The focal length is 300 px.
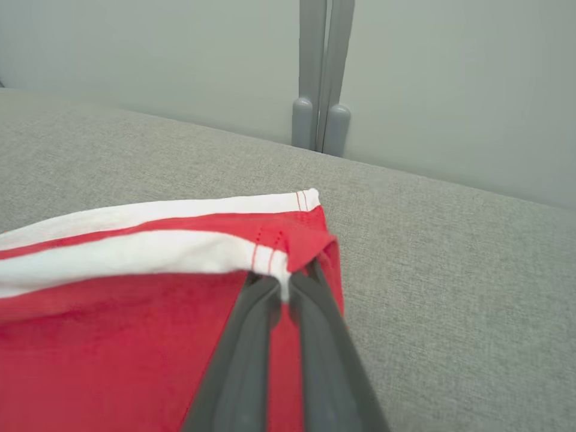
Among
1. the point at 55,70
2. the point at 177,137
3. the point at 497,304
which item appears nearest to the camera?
the point at 497,304

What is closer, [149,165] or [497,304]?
[497,304]

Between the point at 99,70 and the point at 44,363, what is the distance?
2.286ft

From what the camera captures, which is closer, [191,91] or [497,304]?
[497,304]

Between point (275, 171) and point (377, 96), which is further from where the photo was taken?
point (377, 96)

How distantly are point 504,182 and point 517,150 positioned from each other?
71 mm

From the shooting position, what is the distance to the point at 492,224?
0.26 m

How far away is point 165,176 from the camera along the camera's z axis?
0.27m

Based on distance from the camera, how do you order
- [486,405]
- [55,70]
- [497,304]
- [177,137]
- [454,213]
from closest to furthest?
1. [486,405]
2. [497,304]
3. [454,213]
4. [177,137]
5. [55,70]

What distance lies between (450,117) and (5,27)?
98.2cm

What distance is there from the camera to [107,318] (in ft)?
0.61

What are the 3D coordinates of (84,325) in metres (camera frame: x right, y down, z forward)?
(-0.133, 0.072, 0.186)

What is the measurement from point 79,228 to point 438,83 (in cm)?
48.9

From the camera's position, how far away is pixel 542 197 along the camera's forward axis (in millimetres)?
525

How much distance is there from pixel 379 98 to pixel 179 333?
463 millimetres

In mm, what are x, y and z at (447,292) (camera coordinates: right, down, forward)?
(114, 55, 219)

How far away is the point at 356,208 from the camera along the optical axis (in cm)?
26.2

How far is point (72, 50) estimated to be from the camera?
2.048 feet

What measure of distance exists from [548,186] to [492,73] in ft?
0.78

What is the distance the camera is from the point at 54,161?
27.6 cm

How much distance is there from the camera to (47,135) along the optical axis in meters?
0.30

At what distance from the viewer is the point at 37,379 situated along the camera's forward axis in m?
0.17

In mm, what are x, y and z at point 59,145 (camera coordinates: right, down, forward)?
(-237, -73, 291)
